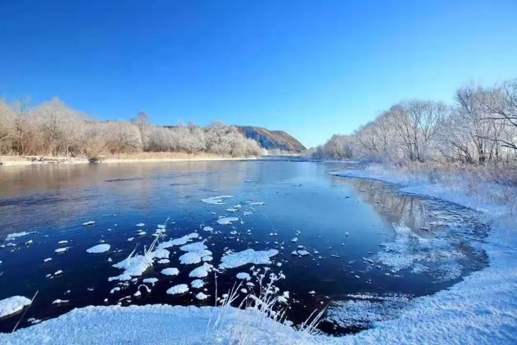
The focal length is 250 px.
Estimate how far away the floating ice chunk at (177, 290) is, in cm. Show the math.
Edges: (166, 291), (188, 287)
True size: about 40.9 cm
Size in the image = sqrt((188 - 166)^2 + (291 - 287)^2) = 22 px
Distance = focal length * true size / size in the image = 250 * 40.9 / 22 = 464.8 cm
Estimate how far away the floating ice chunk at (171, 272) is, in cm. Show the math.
Edges: (161, 271), (179, 271)
True size: about 38.1 cm
Size in the image = 179 - 161 = 18 px
Distance = focal length * true size / size in the image = 250 * 38.1 / 18 = 529.2 cm
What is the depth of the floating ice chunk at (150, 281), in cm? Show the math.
Edges: (142, 282), (158, 280)
True size: about 30.0 cm
Size in the image = sqrt((158 - 142)^2 + (282 - 280)^2) = 16 px
Distance = focal length * true size / size in the image = 250 * 30.0 / 16 = 468.8 cm
